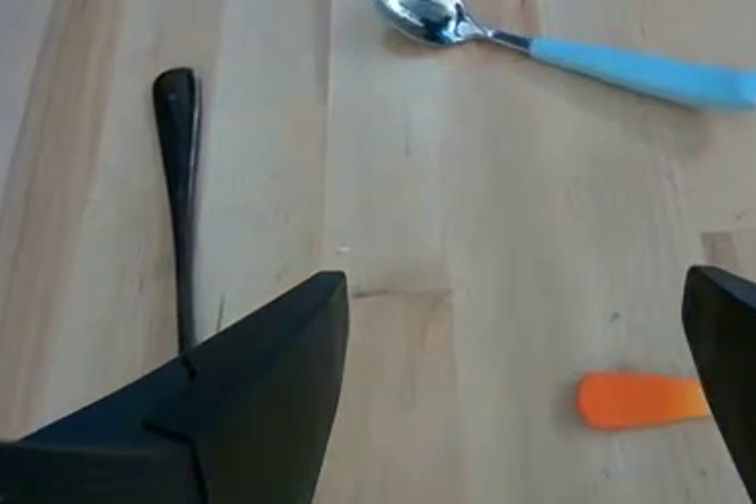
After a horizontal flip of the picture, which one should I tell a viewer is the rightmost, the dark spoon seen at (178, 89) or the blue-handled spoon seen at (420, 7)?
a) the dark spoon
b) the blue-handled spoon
a
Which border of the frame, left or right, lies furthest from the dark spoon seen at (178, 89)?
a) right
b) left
a
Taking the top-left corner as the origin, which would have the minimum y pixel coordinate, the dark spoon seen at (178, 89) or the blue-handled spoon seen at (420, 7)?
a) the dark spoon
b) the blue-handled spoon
b
